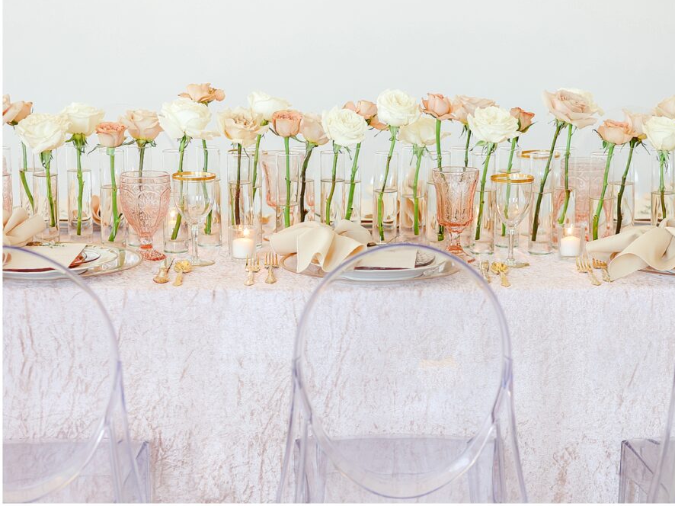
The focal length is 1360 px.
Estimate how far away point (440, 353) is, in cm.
217.9
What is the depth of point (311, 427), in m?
2.122
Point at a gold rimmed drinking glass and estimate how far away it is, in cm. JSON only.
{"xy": [513, 206], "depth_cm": 254.2}
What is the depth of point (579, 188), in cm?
277.3
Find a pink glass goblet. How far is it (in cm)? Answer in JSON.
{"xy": [145, 206], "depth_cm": 253.3}
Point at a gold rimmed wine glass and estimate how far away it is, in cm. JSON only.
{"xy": [193, 204], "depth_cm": 255.4}
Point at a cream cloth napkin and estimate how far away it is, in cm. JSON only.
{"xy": [651, 249], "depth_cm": 245.2}
